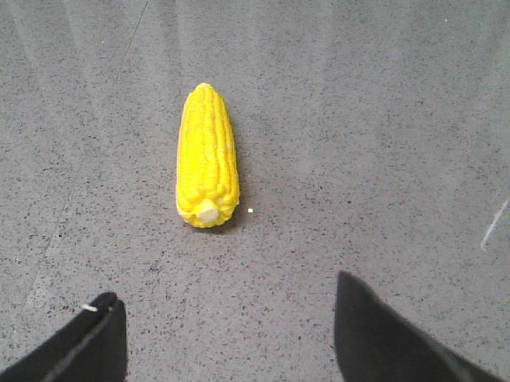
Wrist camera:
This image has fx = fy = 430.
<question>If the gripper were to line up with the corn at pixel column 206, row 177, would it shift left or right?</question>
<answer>left</answer>
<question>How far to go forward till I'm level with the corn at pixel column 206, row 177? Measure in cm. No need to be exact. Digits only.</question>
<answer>21</answer>
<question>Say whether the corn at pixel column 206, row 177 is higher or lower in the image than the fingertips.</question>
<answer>higher</answer>
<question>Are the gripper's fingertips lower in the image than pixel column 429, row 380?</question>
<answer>no</answer>
